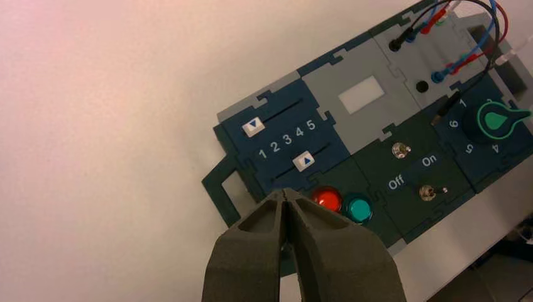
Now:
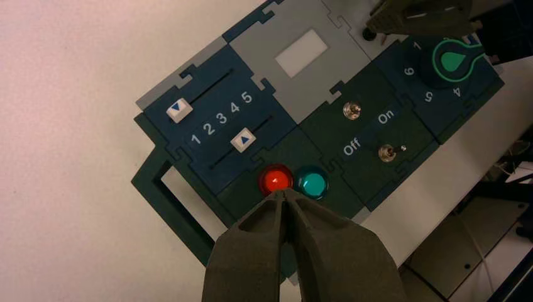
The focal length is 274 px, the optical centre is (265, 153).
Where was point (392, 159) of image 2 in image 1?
[431, 199]
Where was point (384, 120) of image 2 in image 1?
[427, 163]
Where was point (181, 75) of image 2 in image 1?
[258, 97]
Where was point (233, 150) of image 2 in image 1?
[293, 168]
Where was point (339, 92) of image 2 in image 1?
[390, 133]
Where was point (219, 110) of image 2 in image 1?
[286, 132]
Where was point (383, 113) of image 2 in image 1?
[426, 157]
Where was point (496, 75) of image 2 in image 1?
[532, 139]
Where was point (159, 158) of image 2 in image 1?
[229, 165]
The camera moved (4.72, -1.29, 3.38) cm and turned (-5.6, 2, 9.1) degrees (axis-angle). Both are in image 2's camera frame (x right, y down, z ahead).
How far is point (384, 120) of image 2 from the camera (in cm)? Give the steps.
Same point in image 1: (427, 163)
Lens distortion: small
With the camera's turn undone = (427, 163) rotated by (5.6, -2, -9.1) degrees = (413, 112)
Disparity in x = 413 − 384 = 29 px
Pixels from centre = 413 − 265 = 148 px
Depth = (focal length × move right − pixels from centre × move ahead) ÷ disparity = (274 × 4.72 − 148 × 3.38) ÷ 29 = (1293.28 − 500.24) ÷ 29 = 793.04 ÷ 29 = 27.3 cm
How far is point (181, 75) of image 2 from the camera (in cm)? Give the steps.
Same point in image 1: (258, 97)
Lens distortion: small
With the camera's turn undone = (258, 97) rotated by (5.6, -2, -9.1) degrees = (237, 71)
Disparity in x = 237 − 181 = 56 px
Pixels from centre = 237 − 265 = -28 px
Depth = (focal length × move right − pixels from centre × move ahead) ÷ disparity = (274 × 4.72 − (-28) × 3.38) ÷ 56 = (1293.28 − (-94.64)) ÷ 56 = 1387.92 ÷ 56 = 24.8 cm
